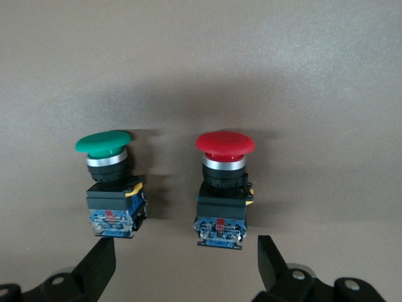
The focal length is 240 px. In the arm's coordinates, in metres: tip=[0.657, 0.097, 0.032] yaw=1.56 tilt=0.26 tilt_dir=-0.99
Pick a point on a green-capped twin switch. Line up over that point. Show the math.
Green-capped twin switch: at (109, 188)
Going straight down, the gripper lands at: (191, 230)
Error right in the picture ≈ -0.062 m
Error up in the picture ≈ 0.028 m
Picture right, in the arm's axes = (cos(yaw), sin(yaw)) = (cos(1.56), sin(1.56)) = (0.011, 1.000)
Picture up, in the arm's axes = (-sin(yaw), cos(yaw)) = (-1.000, 0.011)
Move = error right × picture right + error up × picture up = -0.062 × (0.011, 1.000) + 0.028 × (-1.000, 0.011) = (-0.029, -0.062) m
Goal = tip + move = (0.657, 0.097) + (-0.029, -0.062) = (0.628, 0.035) m
Length of the move = √((-0.029)² + (-0.062)²) = 0.068 m
Lined up to begin with (within 0.02 m)? 0.068 ≥ 0.02, so no
